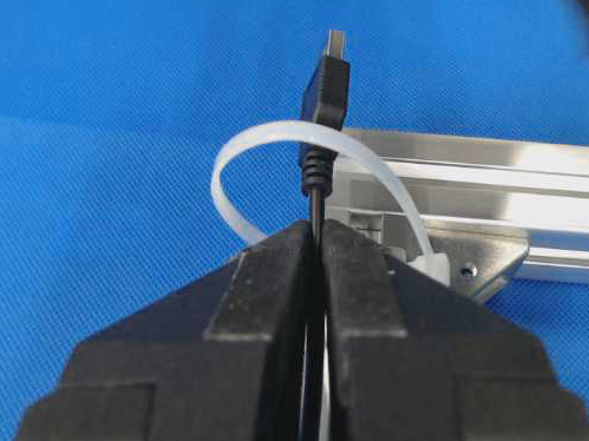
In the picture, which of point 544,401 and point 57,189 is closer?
point 544,401

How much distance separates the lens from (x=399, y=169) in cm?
19.7

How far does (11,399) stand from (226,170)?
0.088 metres

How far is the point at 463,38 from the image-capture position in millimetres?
266

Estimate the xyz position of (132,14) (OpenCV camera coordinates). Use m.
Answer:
(-0.057, -0.073, 0.273)

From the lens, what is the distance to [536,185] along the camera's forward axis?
0.637ft

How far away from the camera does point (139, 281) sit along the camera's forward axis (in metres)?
0.215

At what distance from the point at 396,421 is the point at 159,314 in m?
0.034

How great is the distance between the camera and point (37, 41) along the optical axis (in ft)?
0.871

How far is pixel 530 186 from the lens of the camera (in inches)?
7.64

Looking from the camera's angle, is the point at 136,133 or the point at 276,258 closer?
the point at 276,258

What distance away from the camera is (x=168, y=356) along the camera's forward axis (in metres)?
0.079

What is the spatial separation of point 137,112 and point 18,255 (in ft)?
0.196

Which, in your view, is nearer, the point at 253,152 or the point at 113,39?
the point at 253,152

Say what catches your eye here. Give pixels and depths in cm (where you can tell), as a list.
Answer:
- wire (319,195)
- blue worktop (87,59): 26.1 cm

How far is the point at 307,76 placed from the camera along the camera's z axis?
10.10 inches

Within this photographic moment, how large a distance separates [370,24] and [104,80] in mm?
94

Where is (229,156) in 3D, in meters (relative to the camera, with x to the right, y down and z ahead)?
(-0.012, -0.012, 0.147)
